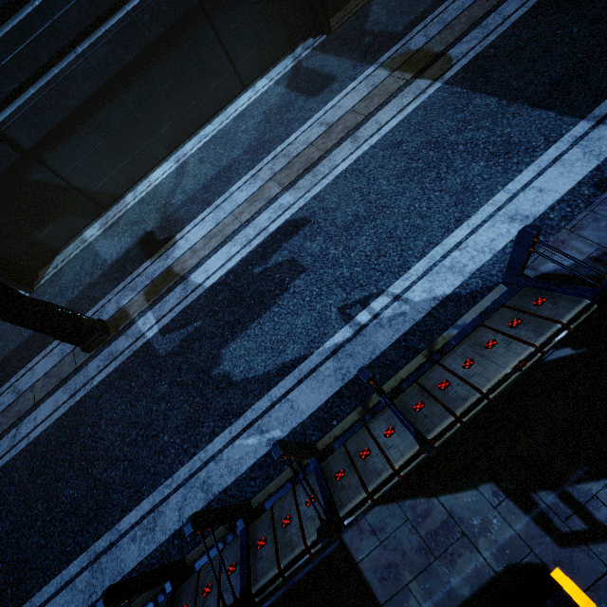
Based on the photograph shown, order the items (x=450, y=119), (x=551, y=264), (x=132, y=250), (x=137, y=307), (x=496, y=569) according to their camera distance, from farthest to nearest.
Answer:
1. (x=132, y=250)
2. (x=137, y=307)
3. (x=450, y=119)
4. (x=551, y=264)
5. (x=496, y=569)

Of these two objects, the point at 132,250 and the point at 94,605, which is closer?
the point at 94,605

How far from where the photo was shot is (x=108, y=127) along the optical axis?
28.0 ft

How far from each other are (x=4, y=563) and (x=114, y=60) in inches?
431

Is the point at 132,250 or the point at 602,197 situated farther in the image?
the point at 132,250

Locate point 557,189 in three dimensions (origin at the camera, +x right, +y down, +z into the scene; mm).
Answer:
(3788, -1706, 4531)

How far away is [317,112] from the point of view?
25.5 feet

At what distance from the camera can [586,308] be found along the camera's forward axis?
2.76 metres

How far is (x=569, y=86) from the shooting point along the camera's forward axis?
206 inches

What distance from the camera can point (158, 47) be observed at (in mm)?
8086

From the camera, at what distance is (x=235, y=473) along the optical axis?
177 inches

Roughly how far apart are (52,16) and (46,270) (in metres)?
6.55

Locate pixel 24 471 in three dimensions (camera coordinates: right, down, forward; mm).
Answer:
(-5658, 3410, 6148)

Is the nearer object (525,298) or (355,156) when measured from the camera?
(525,298)

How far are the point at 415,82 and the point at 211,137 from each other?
592 centimetres

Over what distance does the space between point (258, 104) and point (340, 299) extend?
7358mm

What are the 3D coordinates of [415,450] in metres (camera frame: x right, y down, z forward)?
(1.16, 1.53, 3.14)

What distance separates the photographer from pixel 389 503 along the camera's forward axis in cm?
364

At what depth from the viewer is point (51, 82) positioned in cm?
729

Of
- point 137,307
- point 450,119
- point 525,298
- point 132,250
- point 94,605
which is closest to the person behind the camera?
point 525,298

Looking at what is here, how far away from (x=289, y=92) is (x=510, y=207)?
278 inches

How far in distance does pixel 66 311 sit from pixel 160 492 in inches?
163

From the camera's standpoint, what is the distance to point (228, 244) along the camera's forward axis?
22.6 ft
